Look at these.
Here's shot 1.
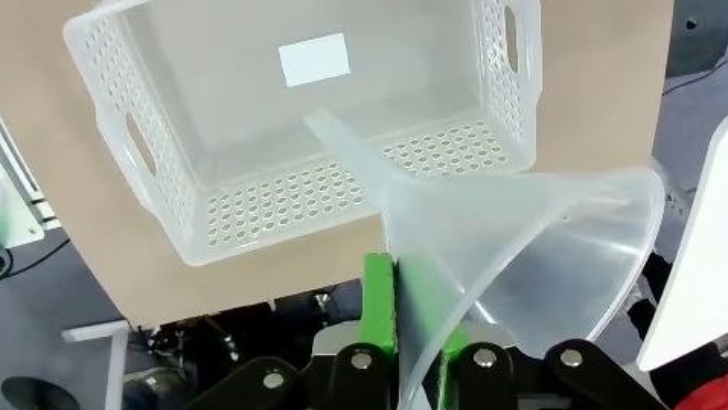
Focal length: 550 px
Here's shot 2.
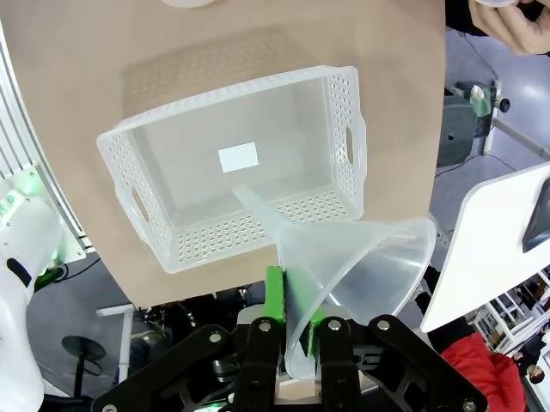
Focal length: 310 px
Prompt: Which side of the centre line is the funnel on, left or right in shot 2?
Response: right

